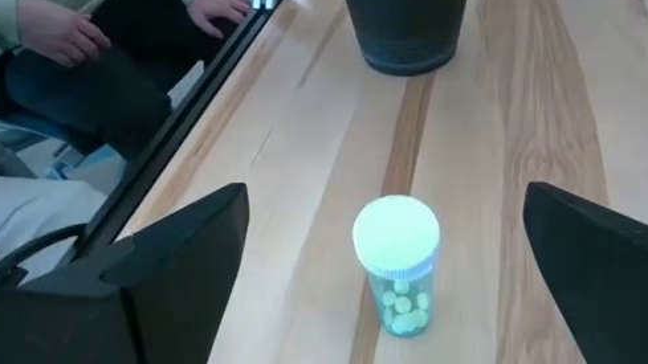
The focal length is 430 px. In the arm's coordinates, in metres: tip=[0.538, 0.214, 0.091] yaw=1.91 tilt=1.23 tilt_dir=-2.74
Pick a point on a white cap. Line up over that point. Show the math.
White cap: at (398, 229)
Spot straight below the gripper: (399, 258)
Gap right in the picture ≈ 0.001 m
Gap up in the picture ≈ 0.009 m
Picture right, in the arm's axes = (cos(yaw), sin(yaw)) = (cos(1.91), sin(1.91)) = (-0.333, 0.943)
Picture up, in the arm's axes = (-sin(yaw), cos(yaw)) = (-0.943, -0.333)
Move = gap right × picture right + gap up × picture up = 0.001 × (-0.333, 0.943) + 0.009 × (-0.943, -0.333) = (-0.009, -0.002) m
New position = tip + move = (0.538, 0.214) + (-0.009, -0.002) = (0.529, 0.212) m
Length of the move = √((-0.009)² + (-0.002)²) = 0.009 m
Lined up already (within 0.02 m)? 0.009 < 0.02, so yes
